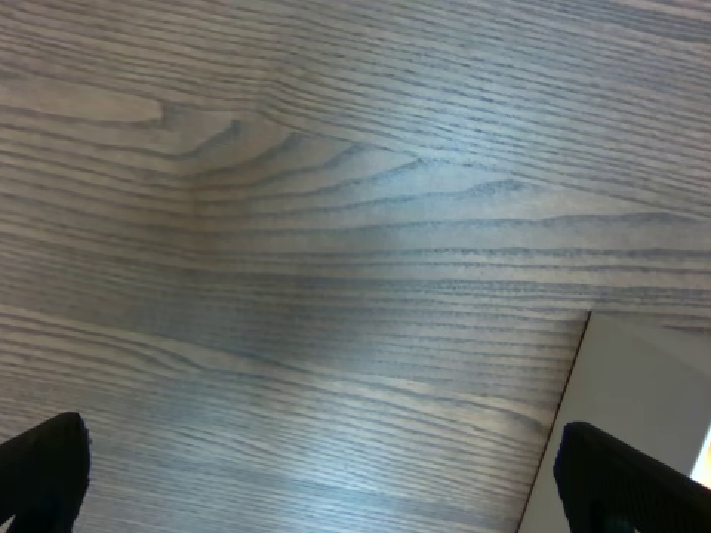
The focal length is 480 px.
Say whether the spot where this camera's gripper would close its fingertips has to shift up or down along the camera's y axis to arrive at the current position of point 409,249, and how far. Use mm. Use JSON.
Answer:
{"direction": "up", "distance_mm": 43}

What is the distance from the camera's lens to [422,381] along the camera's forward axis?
0.270 meters

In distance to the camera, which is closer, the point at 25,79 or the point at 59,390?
the point at 25,79

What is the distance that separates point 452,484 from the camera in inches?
11.18

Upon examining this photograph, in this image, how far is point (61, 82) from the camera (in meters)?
0.229

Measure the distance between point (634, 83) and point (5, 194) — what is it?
325mm

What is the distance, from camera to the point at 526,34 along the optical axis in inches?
9.37

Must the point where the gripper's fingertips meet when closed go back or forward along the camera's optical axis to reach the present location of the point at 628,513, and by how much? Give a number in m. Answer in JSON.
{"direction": "back", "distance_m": 0.018}

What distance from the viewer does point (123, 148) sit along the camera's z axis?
9.33 inches

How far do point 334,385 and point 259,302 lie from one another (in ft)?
0.204

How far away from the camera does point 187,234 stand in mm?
247

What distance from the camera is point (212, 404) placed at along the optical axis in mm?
266

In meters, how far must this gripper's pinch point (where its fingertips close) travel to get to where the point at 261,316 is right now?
0.169

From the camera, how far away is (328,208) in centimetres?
24.9

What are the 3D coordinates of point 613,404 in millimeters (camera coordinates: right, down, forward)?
(122, 65, 233)

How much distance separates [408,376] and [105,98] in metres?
0.215

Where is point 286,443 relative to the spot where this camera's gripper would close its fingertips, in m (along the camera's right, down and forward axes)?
(-0.033, 0.068, 0.178)

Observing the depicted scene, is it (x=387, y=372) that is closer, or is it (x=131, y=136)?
(x=131, y=136)

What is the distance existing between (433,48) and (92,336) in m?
0.234

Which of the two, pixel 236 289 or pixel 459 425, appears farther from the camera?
pixel 459 425

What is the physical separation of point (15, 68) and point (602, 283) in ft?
1.053

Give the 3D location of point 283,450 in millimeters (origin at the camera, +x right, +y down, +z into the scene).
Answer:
(-42, 106, 274)

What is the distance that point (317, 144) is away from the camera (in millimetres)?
242

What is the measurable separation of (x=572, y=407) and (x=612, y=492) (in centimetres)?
20.4

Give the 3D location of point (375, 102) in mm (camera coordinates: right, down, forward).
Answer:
(10, -81, 240)
